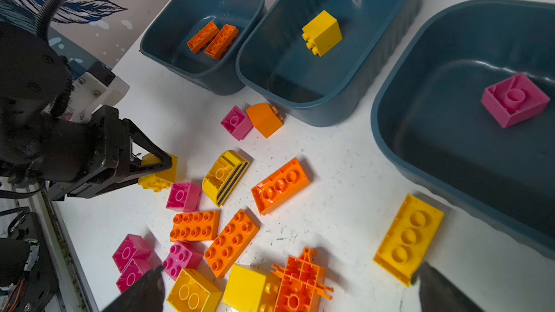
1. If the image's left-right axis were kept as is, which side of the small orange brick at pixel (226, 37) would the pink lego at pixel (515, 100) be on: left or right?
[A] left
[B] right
B
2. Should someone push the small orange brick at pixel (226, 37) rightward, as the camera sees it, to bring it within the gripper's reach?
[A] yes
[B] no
A
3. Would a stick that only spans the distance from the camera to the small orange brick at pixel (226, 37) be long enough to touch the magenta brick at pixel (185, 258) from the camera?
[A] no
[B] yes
B
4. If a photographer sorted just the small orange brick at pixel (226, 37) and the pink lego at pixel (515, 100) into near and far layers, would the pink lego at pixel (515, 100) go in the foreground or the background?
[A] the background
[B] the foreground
B
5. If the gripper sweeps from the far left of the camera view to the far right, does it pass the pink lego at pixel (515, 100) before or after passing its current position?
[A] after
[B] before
A
